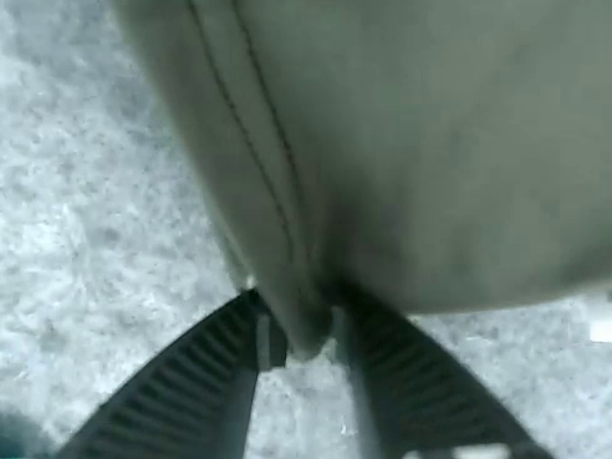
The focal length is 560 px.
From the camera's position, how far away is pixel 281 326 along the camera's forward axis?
12.8 cm

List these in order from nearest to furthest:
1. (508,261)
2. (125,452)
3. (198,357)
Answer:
(125,452)
(198,357)
(508,261)

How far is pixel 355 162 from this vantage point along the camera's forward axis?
0.123 meters

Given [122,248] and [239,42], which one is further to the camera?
[122,248]

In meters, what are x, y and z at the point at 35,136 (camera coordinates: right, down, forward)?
(-0.061, -0.021, 0.128)

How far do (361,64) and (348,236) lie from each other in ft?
0.129

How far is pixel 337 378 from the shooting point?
0.521 feet

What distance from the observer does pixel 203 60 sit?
0.371 ft

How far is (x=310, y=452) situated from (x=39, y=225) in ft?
0.328

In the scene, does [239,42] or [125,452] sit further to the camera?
[239,42]

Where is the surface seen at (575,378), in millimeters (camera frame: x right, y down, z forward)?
(75, 42, 158)

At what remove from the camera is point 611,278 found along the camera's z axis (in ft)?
0.406

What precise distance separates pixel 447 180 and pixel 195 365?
0.212 feet

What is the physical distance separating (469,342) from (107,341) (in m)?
0.098

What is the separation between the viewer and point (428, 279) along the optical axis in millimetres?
130

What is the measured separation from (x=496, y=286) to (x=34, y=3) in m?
0.117

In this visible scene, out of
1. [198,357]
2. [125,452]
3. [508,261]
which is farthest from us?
[508,261]

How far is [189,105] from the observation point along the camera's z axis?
0.380 ft

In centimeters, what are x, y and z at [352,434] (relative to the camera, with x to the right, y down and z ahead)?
(1.4, 6.0, 16.8)

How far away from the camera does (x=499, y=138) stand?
11.8cm

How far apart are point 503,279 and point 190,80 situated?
0.266 feet

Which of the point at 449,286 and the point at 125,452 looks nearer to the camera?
the point at 125,452

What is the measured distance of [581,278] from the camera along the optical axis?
12.4 centimetres
